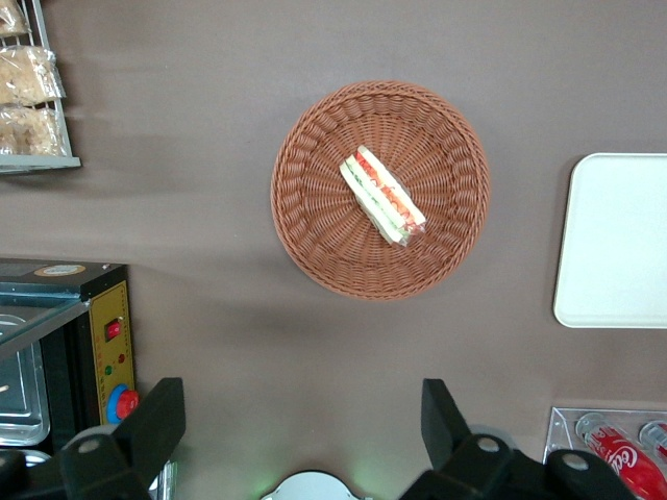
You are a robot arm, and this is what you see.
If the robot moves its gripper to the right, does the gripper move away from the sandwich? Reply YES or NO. NO
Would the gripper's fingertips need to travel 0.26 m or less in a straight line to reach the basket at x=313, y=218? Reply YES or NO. NO
